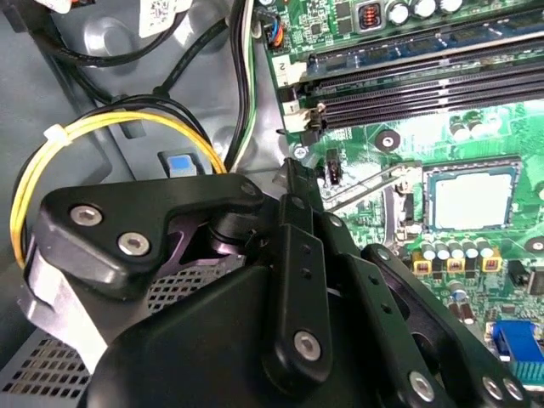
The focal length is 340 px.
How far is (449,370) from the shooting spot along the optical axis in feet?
0.285

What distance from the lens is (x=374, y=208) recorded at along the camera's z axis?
7.49 inches

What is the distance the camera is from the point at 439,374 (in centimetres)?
8.9

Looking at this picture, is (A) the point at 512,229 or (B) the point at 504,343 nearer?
(A) the point at 512,229

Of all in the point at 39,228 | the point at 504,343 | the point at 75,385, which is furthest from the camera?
the point at 504,343

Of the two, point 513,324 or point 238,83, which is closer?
point 238,83

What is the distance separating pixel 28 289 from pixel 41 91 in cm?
12.5

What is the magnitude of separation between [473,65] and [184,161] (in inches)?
6.18

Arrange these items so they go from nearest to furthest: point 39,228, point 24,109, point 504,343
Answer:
point 39,228, point 24,109, point 504,343

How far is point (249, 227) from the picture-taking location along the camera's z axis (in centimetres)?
11.3

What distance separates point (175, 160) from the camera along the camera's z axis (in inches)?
8.14

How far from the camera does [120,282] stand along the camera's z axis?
6.7 cm

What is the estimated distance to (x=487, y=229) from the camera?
0.184 meters

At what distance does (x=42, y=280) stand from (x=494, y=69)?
6.73 inches

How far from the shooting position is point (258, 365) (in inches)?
2.47

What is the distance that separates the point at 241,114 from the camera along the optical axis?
6.39 inches

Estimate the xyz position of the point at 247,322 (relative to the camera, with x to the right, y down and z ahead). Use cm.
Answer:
(-0.5, 2.5, 7.0)

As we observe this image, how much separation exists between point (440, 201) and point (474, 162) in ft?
0.079

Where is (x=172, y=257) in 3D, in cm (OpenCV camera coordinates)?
(-2.8, 1.6, 9.7)

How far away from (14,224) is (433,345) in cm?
15.1

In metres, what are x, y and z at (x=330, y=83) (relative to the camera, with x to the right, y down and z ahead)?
(0.026, -0.053, 0.149)

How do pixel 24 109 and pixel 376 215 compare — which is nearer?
pixel 24 109

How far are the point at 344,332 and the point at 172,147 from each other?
0.157m
